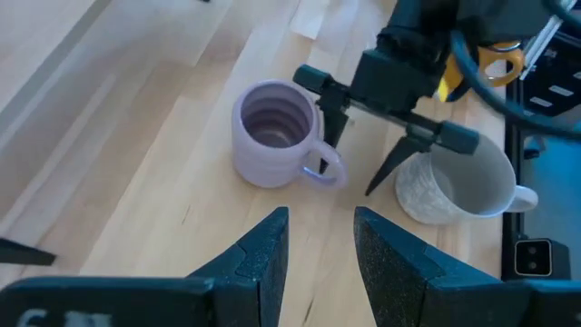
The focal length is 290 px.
1. Considering only the vertical axis of the image, is the lilac mug at (275, 114) down or up from the pale mug at (457, 187)?
Up
2. Which side of the jaws is the pale mug at (457, 187) on in the picture, left or right?
Right
3. With the lilac mug at (275, 114) held still, would the gripper need to move right to line up with it? Write 1 for yes and 0 for no.
0
